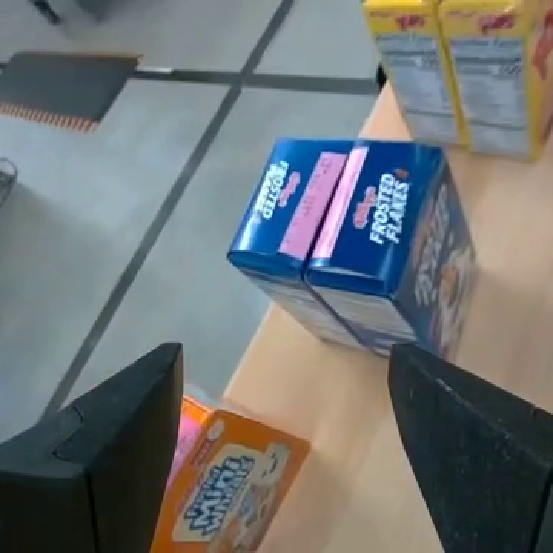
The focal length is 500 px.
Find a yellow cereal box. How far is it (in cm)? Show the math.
Position in the image: (423, 99)
Endpoints: (389, 77), (449, 64)
Span in pixels = sqrt((449 - 389)^2 + (77 - 64)^2) = 61 px
Physical span: about 3.7 cm
Distance = focal length * physical span / span in pixels = 500 * 3.7 / 61 = 30.3 cm
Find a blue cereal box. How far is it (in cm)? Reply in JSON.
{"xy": [392, 263], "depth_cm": 19.2}
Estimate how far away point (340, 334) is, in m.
0.290
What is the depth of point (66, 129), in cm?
268.4
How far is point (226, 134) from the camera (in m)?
2.021
